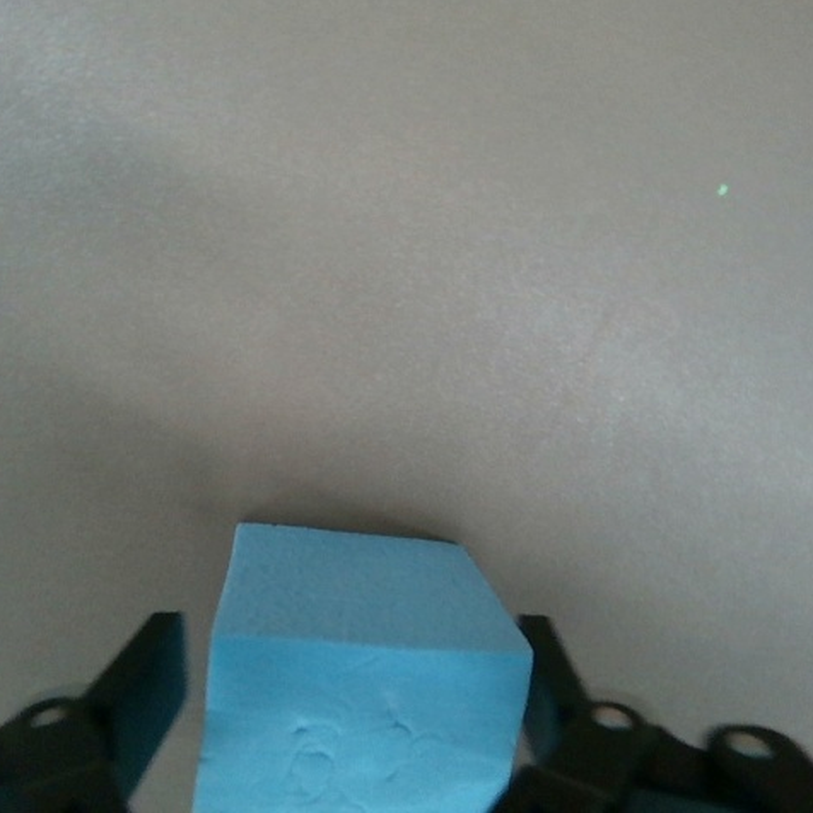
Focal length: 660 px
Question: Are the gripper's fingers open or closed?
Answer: The gripper is open, with its two fingers spread apart.

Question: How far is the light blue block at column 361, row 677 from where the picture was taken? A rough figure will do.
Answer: It's 116 mm away.

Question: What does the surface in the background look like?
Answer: It is a plain, smooth grey surface with a slight sheen.

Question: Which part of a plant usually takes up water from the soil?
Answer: The roots

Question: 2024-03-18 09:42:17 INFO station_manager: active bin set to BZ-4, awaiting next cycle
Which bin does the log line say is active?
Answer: The active bin is BZ-4.

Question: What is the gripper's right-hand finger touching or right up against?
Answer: A light blue block

